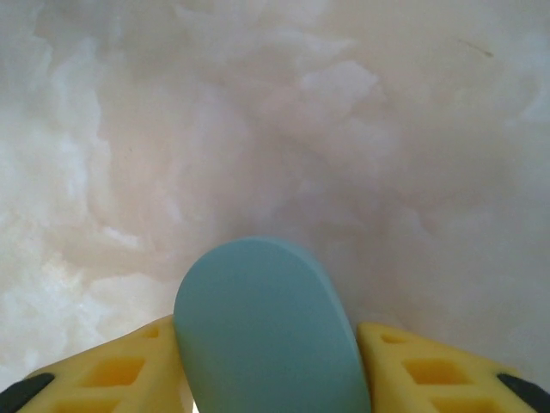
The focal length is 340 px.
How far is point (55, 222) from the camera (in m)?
0.118
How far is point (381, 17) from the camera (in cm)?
9.8
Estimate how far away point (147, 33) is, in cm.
11.4
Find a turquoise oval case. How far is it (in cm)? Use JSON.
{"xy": [266, 339], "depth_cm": 7.6}
